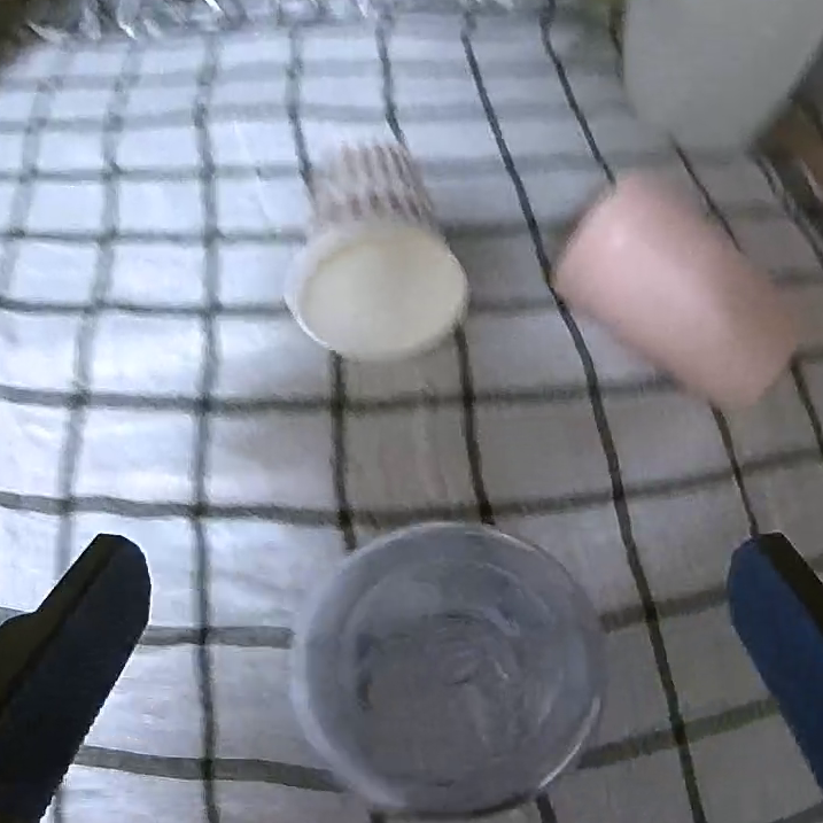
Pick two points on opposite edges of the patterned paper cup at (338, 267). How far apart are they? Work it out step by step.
Actual span ≈ 6.6 cm
Edges: (286, 291), (436, 225)
Apparent span = √((436 − 286)² + (291 − 225)²) = 164 px
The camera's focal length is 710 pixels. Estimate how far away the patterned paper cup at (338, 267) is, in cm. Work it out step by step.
Distance = focal length × actual span / apparent span = 710 × 6.6 / 164 = 28.6 cm
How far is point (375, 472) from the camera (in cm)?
28.1
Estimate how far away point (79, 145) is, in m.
0.387
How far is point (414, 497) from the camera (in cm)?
27.6
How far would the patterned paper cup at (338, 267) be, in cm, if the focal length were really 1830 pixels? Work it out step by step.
Distance = focal length × actual span / apparent span = 1830 × 6.6 / 164 = 73.6 cm
